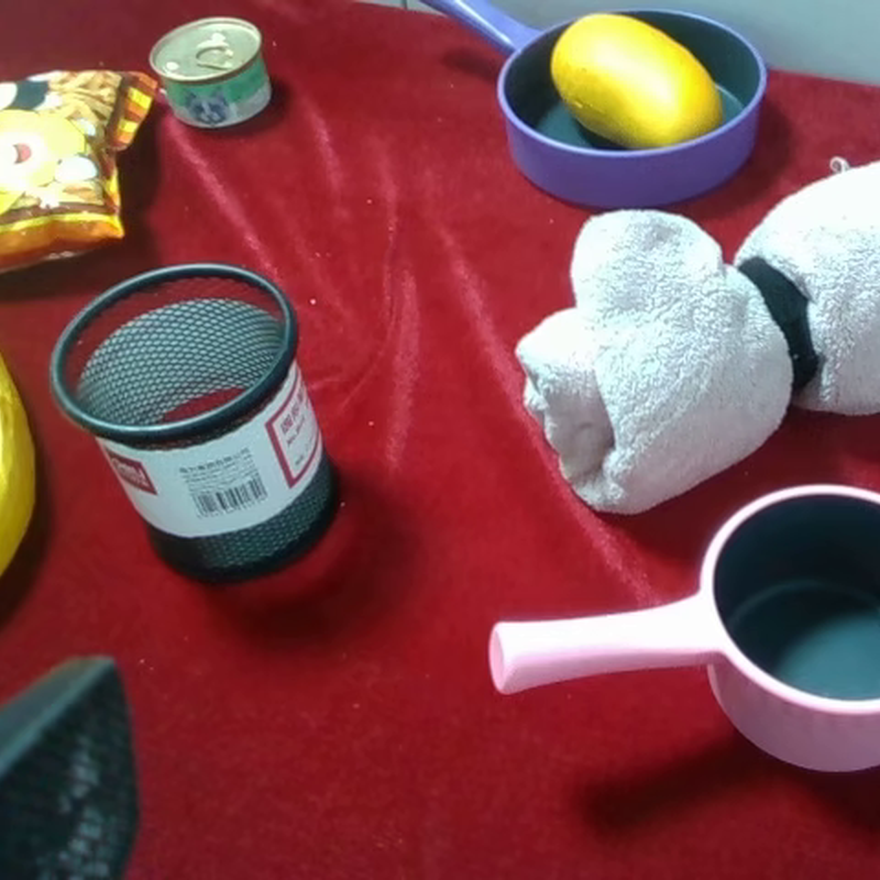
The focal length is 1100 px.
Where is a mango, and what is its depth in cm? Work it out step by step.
Position in the image: (633, 87)
Edges: (556, 46), (717, 126)
Apparent size = √((717 − 556)² + (126 − 46)²) = 180 px
Real size ≈ 10.2 cm
Distance from the camera = focal length × real size ÷ apparent size = 1100 × 10.2 ÷ 180 = 62.3 cm
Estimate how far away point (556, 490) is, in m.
0.473
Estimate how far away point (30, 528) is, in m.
0.485
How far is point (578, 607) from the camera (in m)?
0.436
